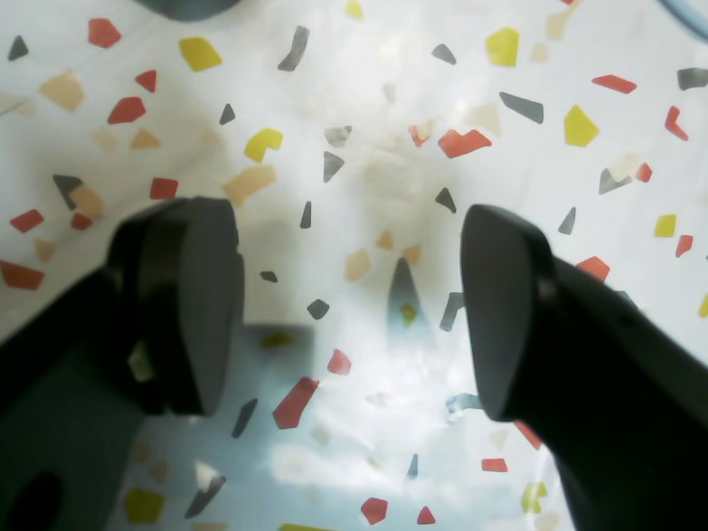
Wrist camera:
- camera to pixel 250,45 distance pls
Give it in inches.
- Somewhere near 6.2 inches.
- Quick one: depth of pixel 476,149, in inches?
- Somewhere near 6.6 inches.
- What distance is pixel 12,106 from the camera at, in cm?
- Pixel 12,106 sits about 15.3 centimetres away.
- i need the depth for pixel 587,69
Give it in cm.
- Its depth is about 16.6 centimetres.
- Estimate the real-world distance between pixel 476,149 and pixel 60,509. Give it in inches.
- My estimate is 5.8 inches.
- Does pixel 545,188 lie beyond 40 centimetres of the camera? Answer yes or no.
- No
